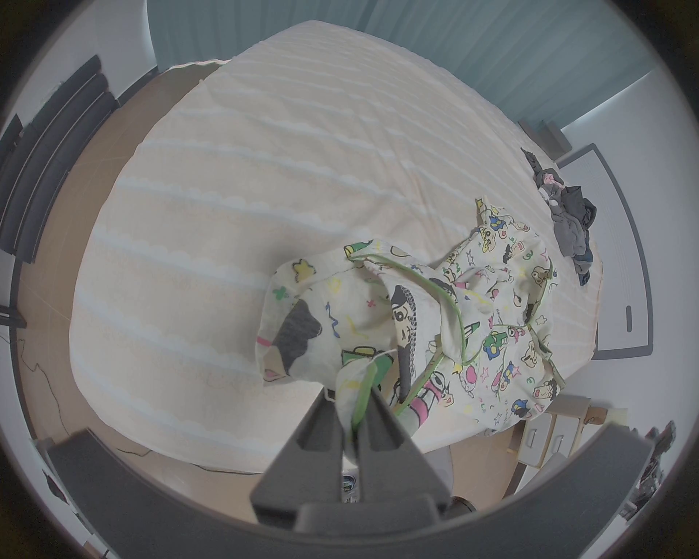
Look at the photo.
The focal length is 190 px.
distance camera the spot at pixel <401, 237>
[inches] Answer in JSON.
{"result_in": 8.9}
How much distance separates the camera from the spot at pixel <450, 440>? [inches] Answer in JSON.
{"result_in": 7.9}
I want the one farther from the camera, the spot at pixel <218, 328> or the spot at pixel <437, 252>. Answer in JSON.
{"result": "spot at pixel <437, 252>"}
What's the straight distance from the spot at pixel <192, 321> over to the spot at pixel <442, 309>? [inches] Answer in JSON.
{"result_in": 8.2}
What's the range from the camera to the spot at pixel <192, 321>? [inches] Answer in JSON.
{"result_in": 5.5}
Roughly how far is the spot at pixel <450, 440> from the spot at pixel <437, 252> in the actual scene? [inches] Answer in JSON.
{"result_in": 10.9}
